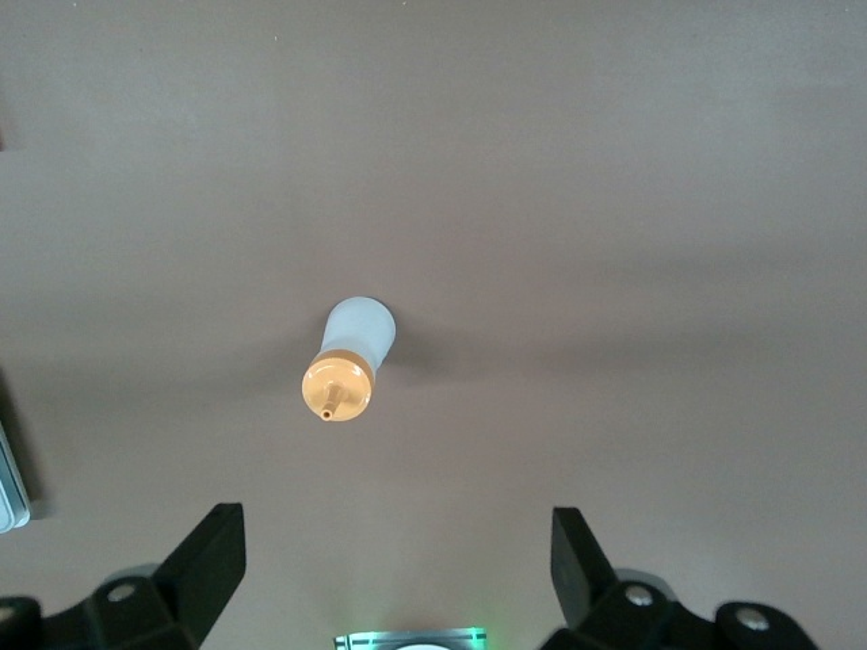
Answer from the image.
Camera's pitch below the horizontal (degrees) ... 73 degrees
